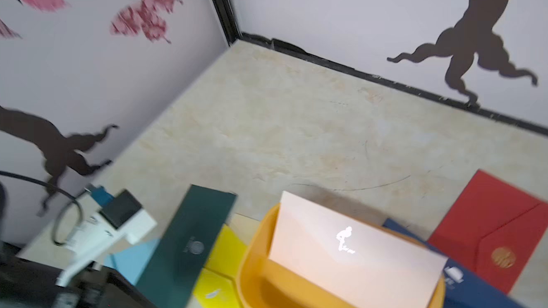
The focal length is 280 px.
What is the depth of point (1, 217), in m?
0.200
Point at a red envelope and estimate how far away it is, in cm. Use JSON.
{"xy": [489, 232], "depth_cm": 40.4}
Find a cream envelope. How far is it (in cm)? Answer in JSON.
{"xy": [373, 268], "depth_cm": 35.2}
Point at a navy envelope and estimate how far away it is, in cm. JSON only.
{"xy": [475, 299], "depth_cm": 36.5}
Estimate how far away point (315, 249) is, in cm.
39.0
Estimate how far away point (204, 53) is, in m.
0.774
